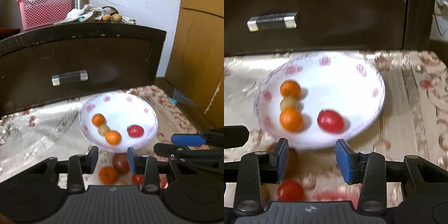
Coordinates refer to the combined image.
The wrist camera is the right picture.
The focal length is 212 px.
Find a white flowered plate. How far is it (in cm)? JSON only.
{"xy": [371, 119], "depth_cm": 23.7}
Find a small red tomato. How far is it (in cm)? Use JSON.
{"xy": [290, 190], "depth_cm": 20.6}
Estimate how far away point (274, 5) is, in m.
0.34
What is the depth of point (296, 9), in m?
0.34
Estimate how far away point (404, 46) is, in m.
0.34
